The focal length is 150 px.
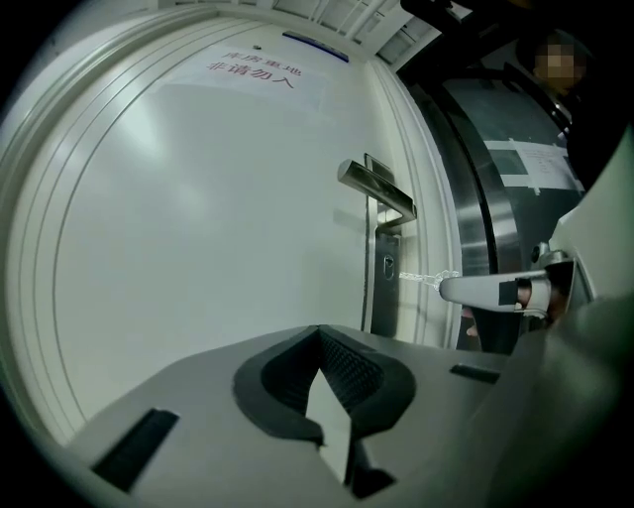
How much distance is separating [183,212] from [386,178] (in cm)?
31.3

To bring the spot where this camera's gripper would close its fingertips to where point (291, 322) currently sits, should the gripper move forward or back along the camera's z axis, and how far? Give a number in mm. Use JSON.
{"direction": "forward", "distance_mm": 39}

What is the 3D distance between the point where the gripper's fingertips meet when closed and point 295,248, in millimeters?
85

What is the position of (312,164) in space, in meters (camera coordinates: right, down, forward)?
(-0.008, -0.122, 0.188)

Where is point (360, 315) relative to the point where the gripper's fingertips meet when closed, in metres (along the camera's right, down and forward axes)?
(0.049, 0.031, 0.080)

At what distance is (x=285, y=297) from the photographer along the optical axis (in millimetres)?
151

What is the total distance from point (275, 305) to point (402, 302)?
7.50 inches

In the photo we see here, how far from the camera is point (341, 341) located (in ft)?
0.264

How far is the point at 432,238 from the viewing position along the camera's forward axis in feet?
0.768

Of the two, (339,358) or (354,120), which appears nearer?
(339,358)

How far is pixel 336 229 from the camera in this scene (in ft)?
0.622

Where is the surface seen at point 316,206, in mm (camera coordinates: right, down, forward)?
(-2, -58, 181)

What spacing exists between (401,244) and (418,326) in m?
0.138

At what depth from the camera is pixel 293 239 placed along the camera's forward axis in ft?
0.534

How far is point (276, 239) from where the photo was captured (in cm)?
15.4

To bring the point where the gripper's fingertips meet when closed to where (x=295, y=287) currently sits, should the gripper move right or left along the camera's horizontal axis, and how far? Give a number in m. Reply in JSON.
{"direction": "left", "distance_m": 0.032}

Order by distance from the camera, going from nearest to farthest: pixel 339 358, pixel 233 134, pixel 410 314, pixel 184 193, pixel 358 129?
pixel 339 358
pixel 184 193
pixel 233 134
pixel 410 314
pixel 358 129

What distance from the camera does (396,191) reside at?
14.8 centimetres

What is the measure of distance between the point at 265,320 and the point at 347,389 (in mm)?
98

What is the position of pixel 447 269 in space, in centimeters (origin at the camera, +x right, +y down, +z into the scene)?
(24.4, 3.1, 23.1)

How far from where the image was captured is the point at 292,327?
5.82 inches

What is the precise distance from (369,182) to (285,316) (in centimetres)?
16.2

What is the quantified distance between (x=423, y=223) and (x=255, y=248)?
0.896 ft

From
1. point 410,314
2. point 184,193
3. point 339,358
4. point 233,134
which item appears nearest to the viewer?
point 339,358

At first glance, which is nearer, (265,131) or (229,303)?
(229,303)

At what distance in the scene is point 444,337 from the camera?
207 mm
